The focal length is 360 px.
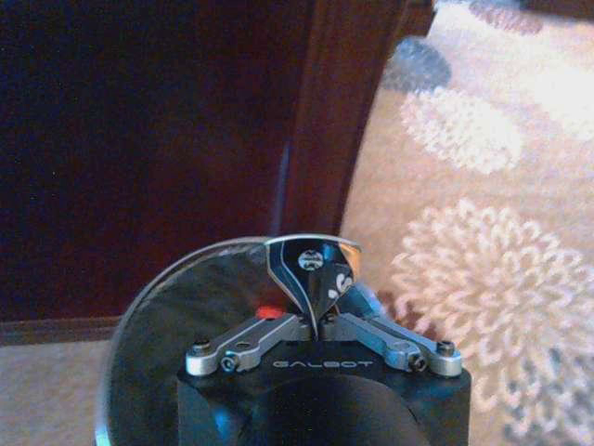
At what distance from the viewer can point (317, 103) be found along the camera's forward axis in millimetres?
316

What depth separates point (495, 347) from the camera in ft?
1.976

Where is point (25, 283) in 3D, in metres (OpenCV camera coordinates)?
(-0.356, 0.077, 0.479)

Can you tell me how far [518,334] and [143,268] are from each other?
627mm

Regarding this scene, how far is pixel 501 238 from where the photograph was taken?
758 millimetres

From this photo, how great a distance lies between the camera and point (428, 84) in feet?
3.594

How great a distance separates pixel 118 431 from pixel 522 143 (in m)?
1.113

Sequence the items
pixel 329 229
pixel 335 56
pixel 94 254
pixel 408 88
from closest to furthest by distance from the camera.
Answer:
pixel 335 56, pixel 329 229, pixel 94 254, pixel 408 88

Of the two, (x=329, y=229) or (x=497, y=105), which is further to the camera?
(x=497, y=105)

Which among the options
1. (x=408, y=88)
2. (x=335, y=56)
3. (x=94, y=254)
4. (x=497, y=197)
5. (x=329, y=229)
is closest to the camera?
(x=335, y=56)

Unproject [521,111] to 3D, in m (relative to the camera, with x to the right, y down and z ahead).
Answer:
(0.687, -0.346, 1.086)

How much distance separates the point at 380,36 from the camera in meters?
0.279

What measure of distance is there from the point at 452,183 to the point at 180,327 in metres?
0.718

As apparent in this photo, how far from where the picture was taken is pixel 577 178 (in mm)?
924

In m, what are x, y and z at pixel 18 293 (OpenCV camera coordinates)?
(-0.360, 0.088, 0.470)

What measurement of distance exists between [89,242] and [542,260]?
2.743ft

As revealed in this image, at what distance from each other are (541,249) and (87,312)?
84.0cm

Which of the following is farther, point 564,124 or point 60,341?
point 564,124

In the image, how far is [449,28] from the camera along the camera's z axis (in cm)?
136.1

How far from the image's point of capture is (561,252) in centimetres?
75.9

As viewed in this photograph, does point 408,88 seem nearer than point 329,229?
No

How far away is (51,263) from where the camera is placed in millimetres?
501

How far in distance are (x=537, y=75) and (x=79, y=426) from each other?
1.571 m
